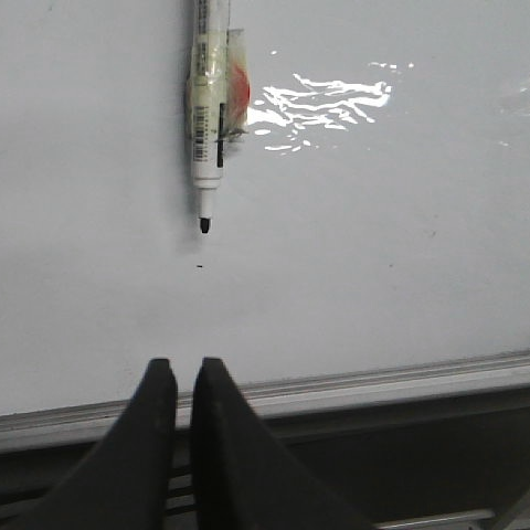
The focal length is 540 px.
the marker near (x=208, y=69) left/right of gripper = Right
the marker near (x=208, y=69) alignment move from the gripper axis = Right: 1.2 cm; up: 6.0 cm
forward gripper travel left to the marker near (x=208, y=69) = 14.3 cm
